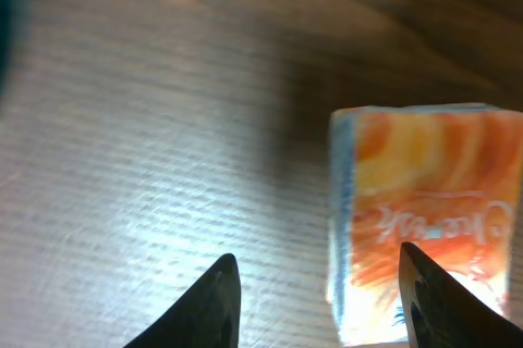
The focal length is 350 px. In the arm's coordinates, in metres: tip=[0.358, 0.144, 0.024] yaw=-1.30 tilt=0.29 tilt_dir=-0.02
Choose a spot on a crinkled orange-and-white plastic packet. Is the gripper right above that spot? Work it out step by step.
Crinkled orange-and-white plastic packet: at (427, 159)
Spot straight below the gripper: (299, 231)
Offset right in the image ≈ 0.037 m
Offset up in the image ≈ 0.030 m
Image right, in the arm's axes = (cos(yaw), sin(yaw)) = (cos(-1.30), sin(-1.30)) = (0.267, -0.964)
Image up, in the arm's axes = (-sin(yaw), cos(yaw)) = (0.964, 0.267)
Move = offset right * image right + offset up * image up = 0.037 * (0.267, -0.964) + 0.030 * (0.964, 0.267) = (0.039, -0.028) m
Goal = tip + move = (0.358, 0.144) + (0.039, -0.028) = (0.397, 0.116) m
Length of the move = sqrt(0.039^2 + (-0.028)^2) = 0.048 m
Lined up (within 0.02 m)? 0.048 >= 0.02, so no
